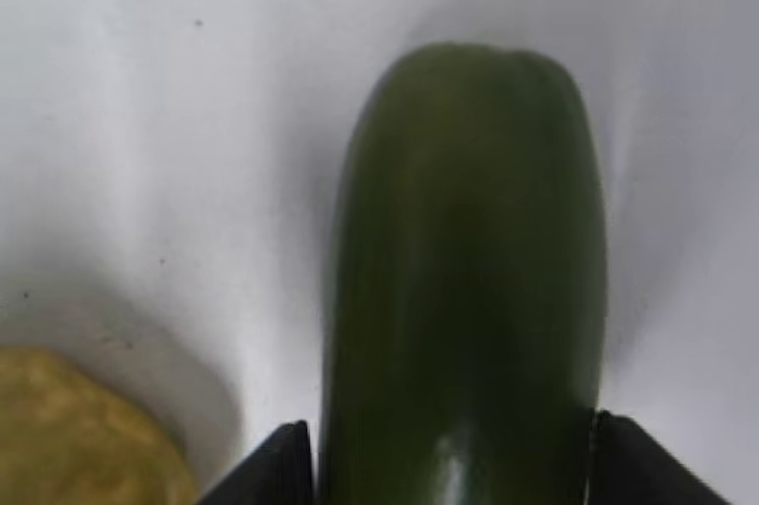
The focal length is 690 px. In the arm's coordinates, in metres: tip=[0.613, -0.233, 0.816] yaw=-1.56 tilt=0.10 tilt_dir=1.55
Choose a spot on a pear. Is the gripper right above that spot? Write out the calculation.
Pear: at (71, 483)
Going straight down, the gripper lands at: (449, 459)
Offset right in the picture: about -0.057 m
Offset up in the picture: about 0.004 m
Picture right, in the arm's axes = (cos(yaw), sin(yaw)) = (cos(-1.56), sin(-1.56)) = (0.011, -1.000)
Picture up, in the arm's axes = (-sin(yaw), cos(yaw)) = (1.000, 0.011)
Move = offset right * picture right + offset up * picture up = -0.057 * (0.011, -1.000) + 0.004 * (1.000, 0.011) = (0.003, 0.057) m
New position = tip + move = (0.613, -0.233) + (0.003, 0.057) = (0.616, -0.176) m
Distance to move = sqrt(0.003^2 + 0.057^2) = 0.057 m
Lined up (within 0.02 m)? 0.057 >= 0.02, so no
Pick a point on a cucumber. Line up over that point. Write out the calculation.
Cucumber: at (460, 354)
Going straight down, the gripper lands at: (449, 459)
Offset right in the picture: about 0.002 m
Offset up in the picture: about 0.027 m
Picture right, in the arm's axes = (cos(yaw), sin(yaw)) = (cos(-1.56), sin(-1.56)) = (0.011, -1.000)
Picture up, in the arm's axes = (-sin(yaw), cos(yaw)) = (1.000, 0.011)
Move = offset right * picture right + offset up * picture up = 0.002 * (0.011, -1.000) + 0.027 * (1.000, 0.011) = (0.027, -0.002) m
New position = tip + move = (0.613, -0.233) + (0.027, -0.002) = (0.640, -0.235) m
Distance to move = sqrt(0.027^2 + (-0.002)^2) = 0.027 m
Already lined up (within 0.02 m)? 0.027 >= 0.02, so no
